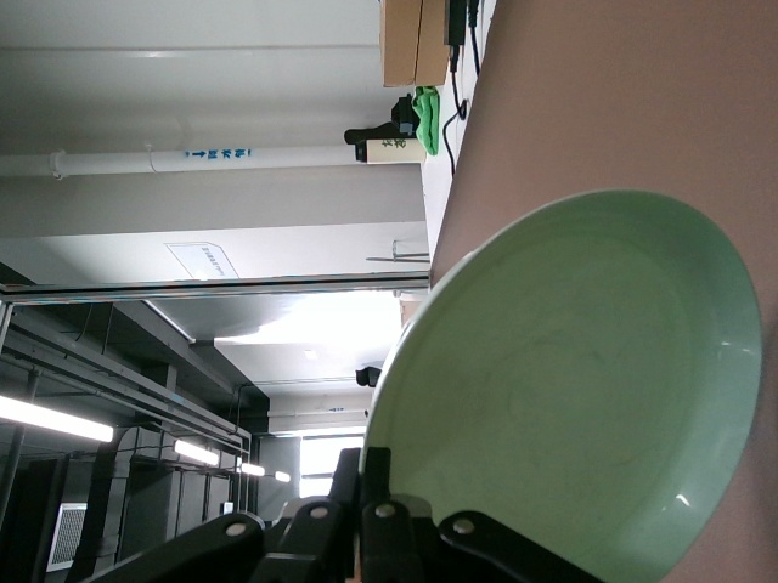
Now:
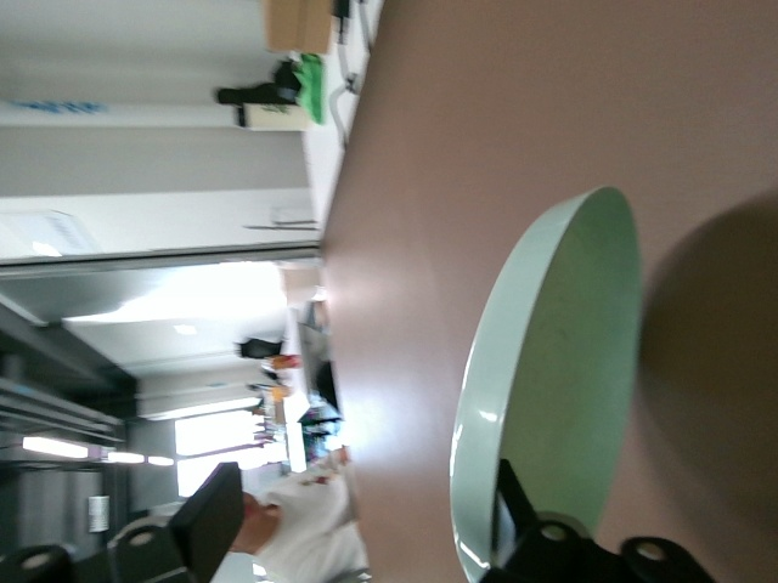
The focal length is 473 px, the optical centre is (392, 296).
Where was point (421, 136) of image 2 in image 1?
[526, 156]
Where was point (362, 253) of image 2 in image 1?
hidden
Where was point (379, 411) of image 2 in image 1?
hidden
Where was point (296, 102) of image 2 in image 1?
[415, 136]
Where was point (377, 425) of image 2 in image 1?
hidden
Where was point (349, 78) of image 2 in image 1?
[458, 105]
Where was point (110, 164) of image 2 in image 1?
[252, 201]
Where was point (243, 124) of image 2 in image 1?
[365, 160]
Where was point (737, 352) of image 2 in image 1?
out of view
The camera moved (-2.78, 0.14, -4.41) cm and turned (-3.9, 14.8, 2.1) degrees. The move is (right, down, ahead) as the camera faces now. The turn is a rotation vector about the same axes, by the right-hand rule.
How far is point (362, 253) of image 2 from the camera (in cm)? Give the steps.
Same point in image 1: hidden, so can't triangulate
Depth ≈ 85.9 cm
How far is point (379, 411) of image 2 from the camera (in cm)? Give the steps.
Same point in image 1: hidden, so can't triangulate
Depth ≈ 85.3 cm
